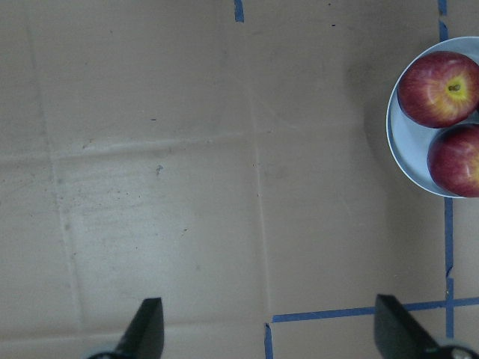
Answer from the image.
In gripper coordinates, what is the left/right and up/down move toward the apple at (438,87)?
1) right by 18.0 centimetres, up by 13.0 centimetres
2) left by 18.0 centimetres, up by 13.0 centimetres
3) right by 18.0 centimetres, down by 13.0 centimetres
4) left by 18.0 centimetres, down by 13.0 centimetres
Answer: 1
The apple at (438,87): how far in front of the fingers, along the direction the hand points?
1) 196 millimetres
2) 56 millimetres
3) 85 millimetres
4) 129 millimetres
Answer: 1
